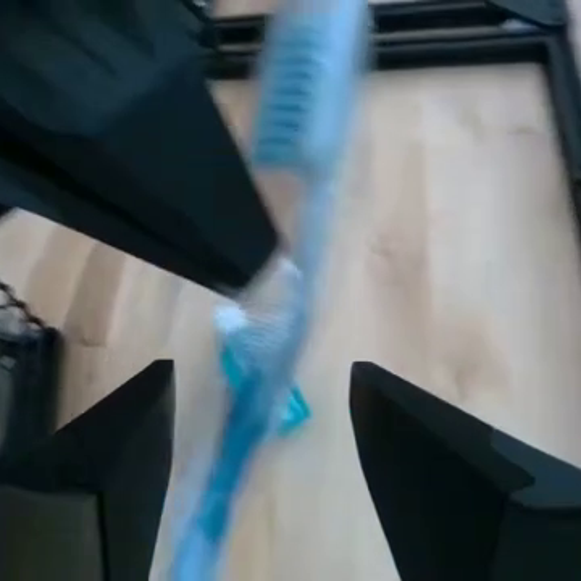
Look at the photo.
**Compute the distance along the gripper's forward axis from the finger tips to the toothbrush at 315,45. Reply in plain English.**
About 0.7 cm, forward only.

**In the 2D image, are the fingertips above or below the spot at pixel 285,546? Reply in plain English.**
In the 2D image, the fingertips are above the spot at pixel 285,546.

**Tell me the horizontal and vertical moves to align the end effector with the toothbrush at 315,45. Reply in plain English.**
Needs 0.8 cm right and 6.4 cm up to point at the toothbrush at 315,45.

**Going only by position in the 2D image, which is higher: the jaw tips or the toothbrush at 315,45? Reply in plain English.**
In the 2D image, the toothbrush at 315,45 appears higher than the jaw tips.

